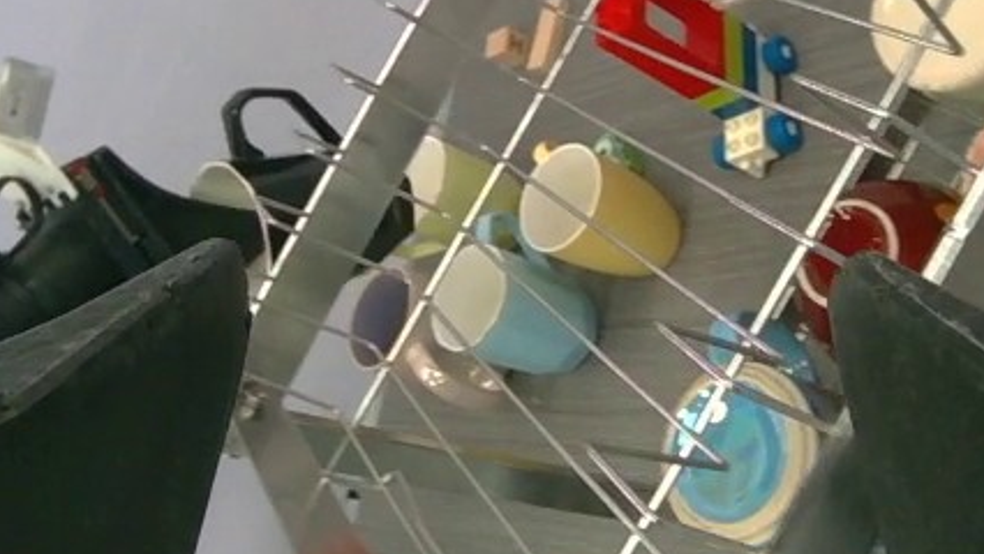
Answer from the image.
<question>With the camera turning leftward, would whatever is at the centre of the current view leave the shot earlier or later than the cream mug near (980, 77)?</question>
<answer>Later</answer>
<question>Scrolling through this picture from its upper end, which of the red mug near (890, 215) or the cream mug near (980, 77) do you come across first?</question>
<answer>The cream mug</answer>
